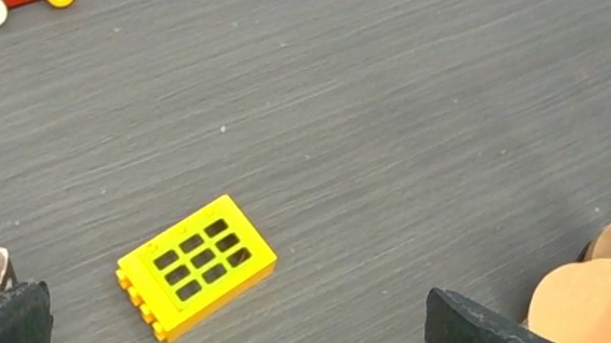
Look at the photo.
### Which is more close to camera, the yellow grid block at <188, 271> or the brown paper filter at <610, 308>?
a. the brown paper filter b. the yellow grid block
a. the brown paper filter

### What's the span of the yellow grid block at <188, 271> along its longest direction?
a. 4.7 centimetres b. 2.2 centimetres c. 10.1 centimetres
c. 10.1 centimetres

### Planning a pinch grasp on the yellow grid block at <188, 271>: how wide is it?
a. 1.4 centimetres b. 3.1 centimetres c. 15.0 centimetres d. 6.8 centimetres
d. 6.8 centimetres

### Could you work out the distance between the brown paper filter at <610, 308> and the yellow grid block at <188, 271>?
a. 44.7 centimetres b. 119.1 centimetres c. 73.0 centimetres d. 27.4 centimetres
d. 27.4 centimetres

